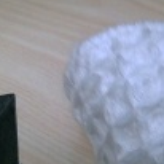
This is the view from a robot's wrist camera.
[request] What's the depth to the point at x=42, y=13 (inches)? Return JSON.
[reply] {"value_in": 8.5}
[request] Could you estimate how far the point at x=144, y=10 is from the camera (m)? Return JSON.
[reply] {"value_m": 0.213}
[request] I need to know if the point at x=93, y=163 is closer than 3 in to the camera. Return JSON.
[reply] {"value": false}
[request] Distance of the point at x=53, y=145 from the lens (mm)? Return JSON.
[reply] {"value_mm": 163}
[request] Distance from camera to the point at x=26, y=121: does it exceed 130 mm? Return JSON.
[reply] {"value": true}
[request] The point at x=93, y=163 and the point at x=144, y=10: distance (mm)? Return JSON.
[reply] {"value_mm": 105}
